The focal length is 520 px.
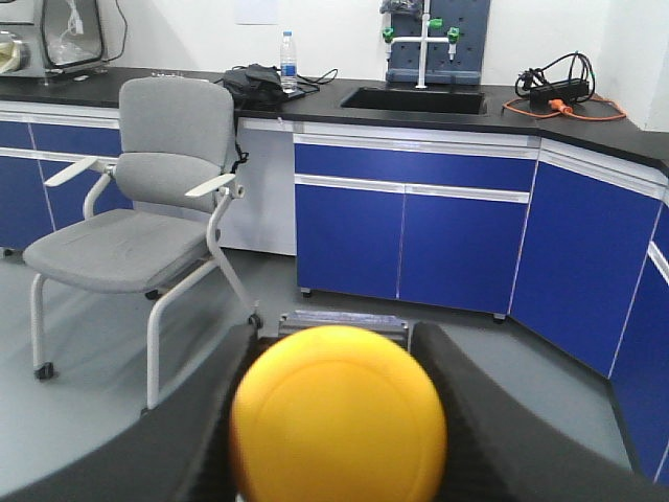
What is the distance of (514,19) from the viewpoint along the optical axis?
209.8cm

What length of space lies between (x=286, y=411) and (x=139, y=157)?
182.5 centimetres

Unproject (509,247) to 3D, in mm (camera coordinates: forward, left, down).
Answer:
(1755, -594, 44)

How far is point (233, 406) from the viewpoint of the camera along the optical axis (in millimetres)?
88

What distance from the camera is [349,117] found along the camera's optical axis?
167.3 centimetres

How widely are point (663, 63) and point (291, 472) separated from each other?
68.11 inches

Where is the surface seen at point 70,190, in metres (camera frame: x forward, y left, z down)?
(2.083, 1.050, -0.174)

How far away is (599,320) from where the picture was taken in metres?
1.554

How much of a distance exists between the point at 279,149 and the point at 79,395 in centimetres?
110.8

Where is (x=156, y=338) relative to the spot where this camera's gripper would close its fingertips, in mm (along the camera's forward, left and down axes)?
(1336, 496, 261)

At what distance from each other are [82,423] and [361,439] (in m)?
1.654

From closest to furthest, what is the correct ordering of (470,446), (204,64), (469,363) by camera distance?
(470,446), (469,363), (204,64)

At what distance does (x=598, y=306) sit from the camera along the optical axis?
5.073 ft

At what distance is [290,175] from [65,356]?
1036mm

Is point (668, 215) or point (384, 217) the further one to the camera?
point (384, 217)

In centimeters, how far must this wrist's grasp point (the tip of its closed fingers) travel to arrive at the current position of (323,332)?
2.7

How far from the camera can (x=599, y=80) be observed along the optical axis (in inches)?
80.55

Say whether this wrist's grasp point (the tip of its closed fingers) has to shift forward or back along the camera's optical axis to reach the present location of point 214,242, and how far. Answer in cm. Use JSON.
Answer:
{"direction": "forward", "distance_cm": 149.0}

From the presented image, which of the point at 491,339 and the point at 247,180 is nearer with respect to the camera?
the point at 491,339

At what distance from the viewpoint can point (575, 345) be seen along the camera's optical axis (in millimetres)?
1653

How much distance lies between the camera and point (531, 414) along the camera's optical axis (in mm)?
81

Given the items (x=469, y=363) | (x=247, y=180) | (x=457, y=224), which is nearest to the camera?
(x=469, y=363)

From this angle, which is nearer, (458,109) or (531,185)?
(531,185)

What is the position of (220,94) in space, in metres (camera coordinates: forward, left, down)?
(1.614, 0.353, -0.435)

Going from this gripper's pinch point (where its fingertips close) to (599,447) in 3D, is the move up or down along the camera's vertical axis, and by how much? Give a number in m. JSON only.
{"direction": "down", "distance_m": 0.548}

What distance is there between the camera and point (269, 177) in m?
2.140

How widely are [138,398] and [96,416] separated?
11.9cm
